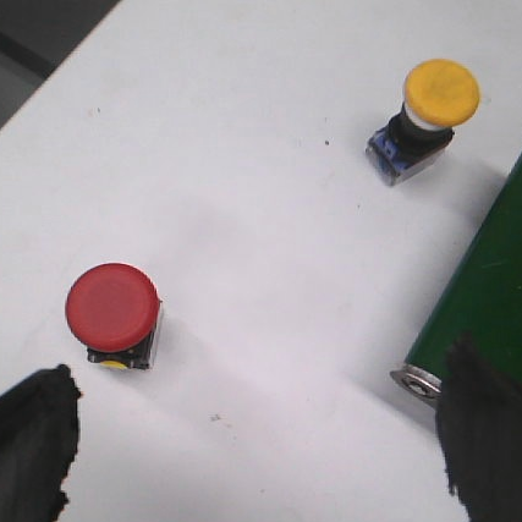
Looking at this photo, what's the depth of the red button at (114, 300)?

10.0 inches

Depth to the yellow button at (440, 88), please.

11.8 inches

How much is the width of the red button at (114, 300)?

1.5 inches

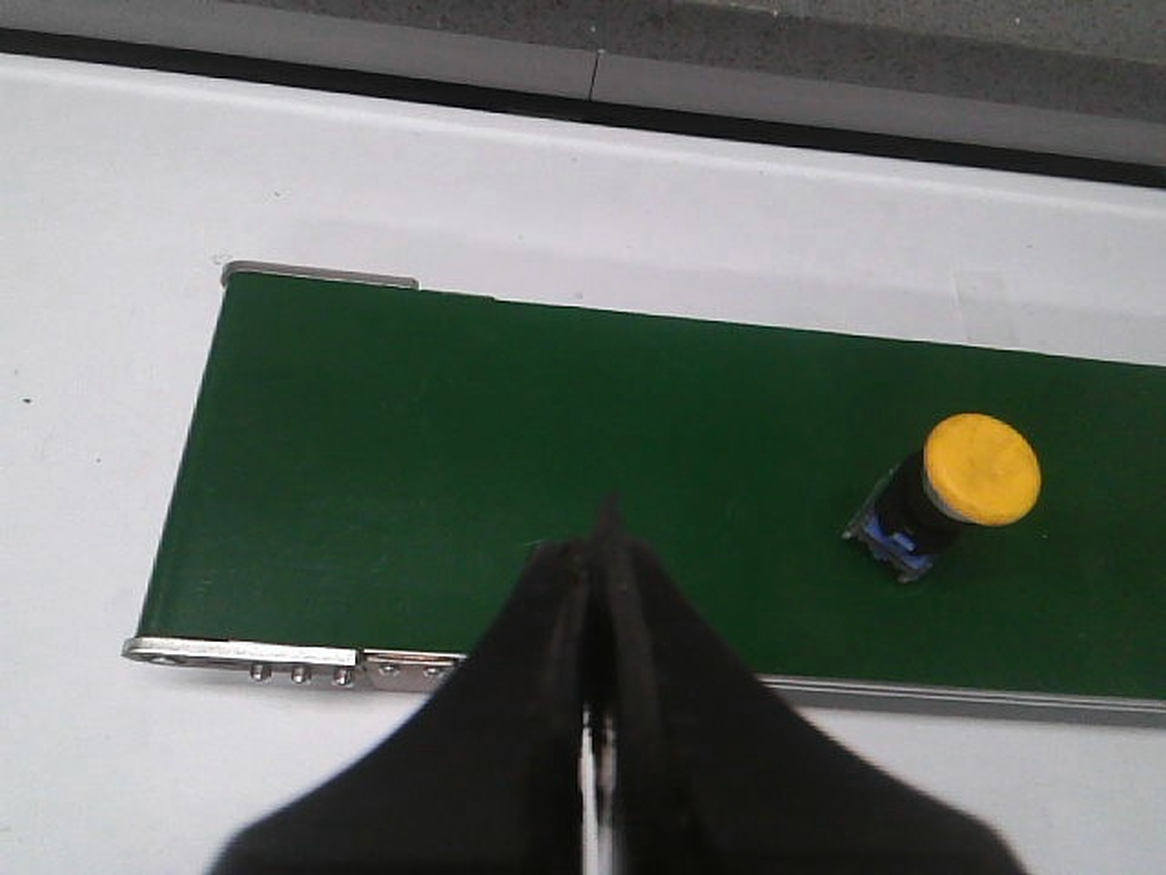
Looking at this photo, what's the depth of the yellow button?

11.6 inches

